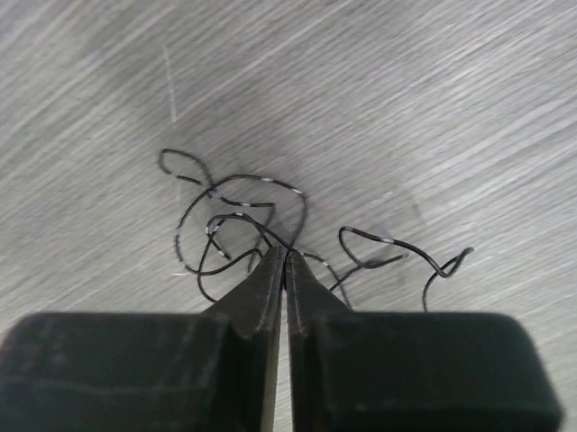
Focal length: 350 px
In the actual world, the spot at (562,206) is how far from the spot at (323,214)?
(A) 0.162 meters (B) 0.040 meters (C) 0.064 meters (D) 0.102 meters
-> D
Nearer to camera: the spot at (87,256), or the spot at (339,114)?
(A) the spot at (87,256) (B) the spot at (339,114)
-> B
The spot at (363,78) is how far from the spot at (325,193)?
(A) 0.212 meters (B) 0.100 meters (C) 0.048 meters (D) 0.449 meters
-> C
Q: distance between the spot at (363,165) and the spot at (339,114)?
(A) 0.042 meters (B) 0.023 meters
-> B
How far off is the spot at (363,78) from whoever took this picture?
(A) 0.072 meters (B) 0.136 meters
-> B
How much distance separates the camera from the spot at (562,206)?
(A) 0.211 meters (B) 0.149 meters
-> B
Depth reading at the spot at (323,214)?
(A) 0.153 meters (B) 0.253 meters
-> A
